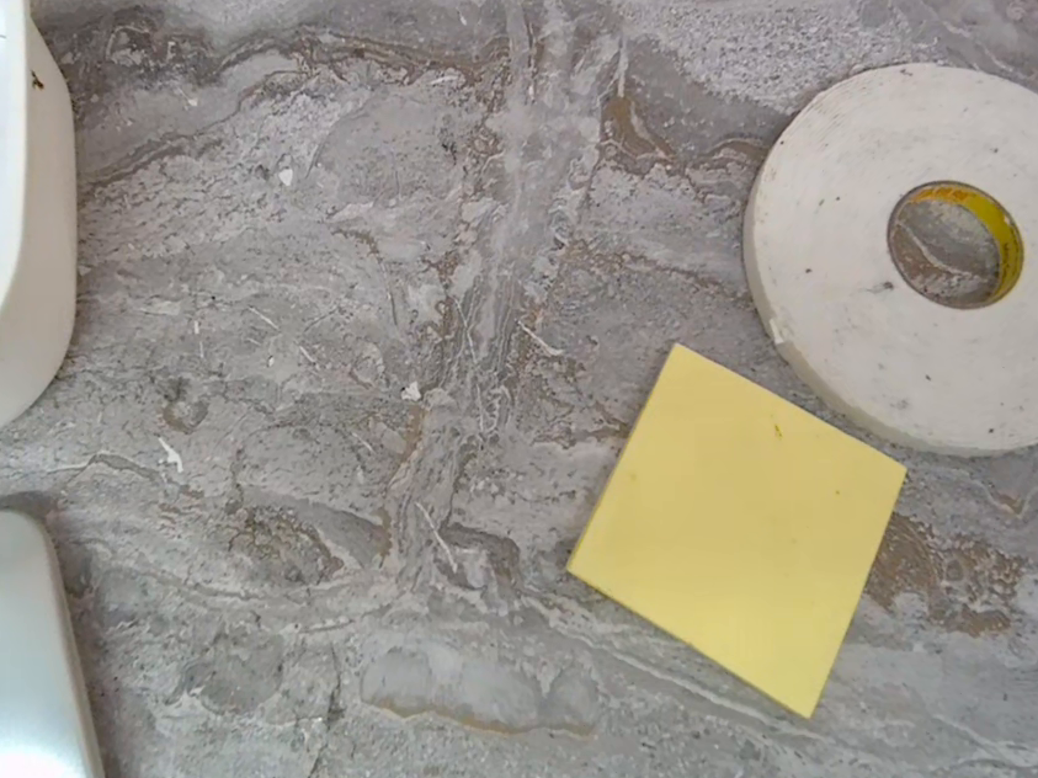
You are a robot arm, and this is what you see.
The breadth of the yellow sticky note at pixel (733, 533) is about 7.7 cm.
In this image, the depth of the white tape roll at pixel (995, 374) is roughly 25.4 cm.
